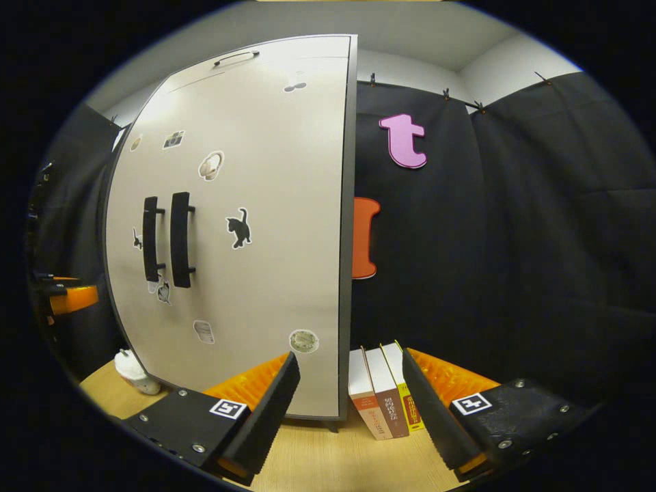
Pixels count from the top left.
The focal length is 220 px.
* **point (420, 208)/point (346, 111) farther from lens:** Point (420, 208)
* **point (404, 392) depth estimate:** 10 inches
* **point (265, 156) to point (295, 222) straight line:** 4 inches
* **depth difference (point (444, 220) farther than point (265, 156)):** 17 inches
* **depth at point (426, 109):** 28 inches
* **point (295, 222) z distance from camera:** 10 inches
